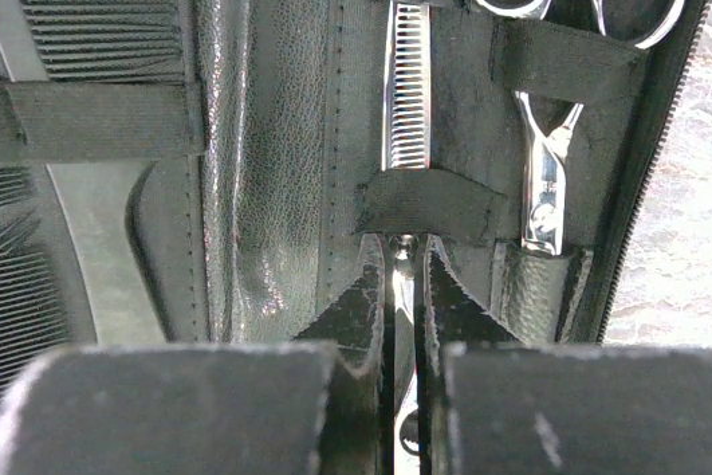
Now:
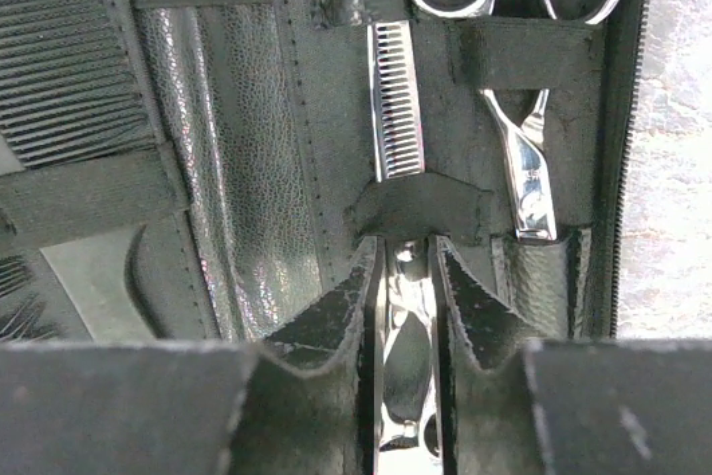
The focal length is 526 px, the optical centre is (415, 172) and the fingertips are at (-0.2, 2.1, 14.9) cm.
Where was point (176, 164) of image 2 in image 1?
[199, 107]
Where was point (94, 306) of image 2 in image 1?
[89, 235]
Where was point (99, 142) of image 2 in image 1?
[128, 69]
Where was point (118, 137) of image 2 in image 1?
[148, 67]
